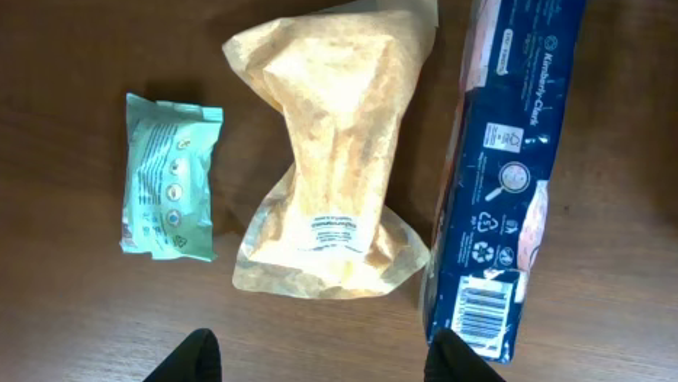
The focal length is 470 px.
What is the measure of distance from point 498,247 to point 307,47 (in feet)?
0.579

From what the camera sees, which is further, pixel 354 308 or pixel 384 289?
pixel 354 308

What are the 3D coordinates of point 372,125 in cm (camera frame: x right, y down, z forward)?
(2.2, -4.4, 31.8)

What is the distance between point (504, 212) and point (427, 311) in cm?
8.0

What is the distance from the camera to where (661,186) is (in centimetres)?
32.6

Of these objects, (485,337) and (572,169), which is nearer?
(485,337)

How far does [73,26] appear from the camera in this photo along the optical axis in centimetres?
36.9

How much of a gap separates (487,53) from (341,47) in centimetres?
9.8

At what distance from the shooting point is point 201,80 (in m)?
0.359

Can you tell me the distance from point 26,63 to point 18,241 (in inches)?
5.72

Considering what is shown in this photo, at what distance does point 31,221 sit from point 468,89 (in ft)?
1.164

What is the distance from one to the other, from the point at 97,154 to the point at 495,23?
307 millimetres

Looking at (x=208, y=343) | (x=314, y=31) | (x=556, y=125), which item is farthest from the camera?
(x=314, y=31)

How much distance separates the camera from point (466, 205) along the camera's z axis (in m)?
0.271

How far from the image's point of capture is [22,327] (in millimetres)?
392

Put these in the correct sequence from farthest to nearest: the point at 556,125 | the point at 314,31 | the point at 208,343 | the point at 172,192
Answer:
the point at 172,192
the point at 314,31
the point at 556,125
the point at 208,343

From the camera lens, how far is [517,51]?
0.262 meters

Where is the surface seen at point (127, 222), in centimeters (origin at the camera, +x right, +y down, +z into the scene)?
(-14.9, 2.2, 33.1)

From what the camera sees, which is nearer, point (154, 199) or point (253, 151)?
point (154, 199)

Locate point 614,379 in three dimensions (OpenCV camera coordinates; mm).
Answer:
(201, 137, 339)

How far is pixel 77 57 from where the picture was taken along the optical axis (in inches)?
14.56

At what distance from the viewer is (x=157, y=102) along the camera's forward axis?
34.7 cm

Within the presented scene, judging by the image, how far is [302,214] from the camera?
12.73 inches
